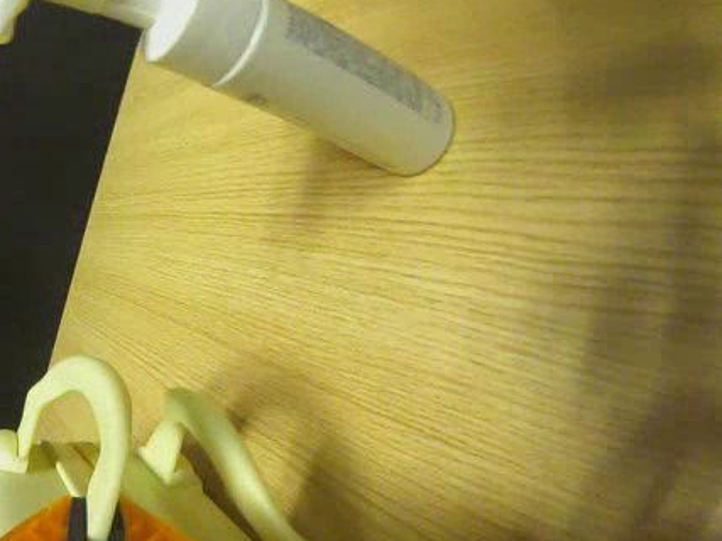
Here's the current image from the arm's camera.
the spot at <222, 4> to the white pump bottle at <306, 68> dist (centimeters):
3.9
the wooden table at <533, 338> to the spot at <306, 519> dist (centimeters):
13.7
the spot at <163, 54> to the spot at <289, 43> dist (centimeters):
4.3
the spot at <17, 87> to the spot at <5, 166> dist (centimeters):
10.7
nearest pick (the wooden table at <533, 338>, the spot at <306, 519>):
wooden table at <533, 338>
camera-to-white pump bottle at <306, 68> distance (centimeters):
17.6
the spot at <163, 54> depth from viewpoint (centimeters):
15.0
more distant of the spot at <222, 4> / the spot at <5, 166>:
spot at <5, 166>
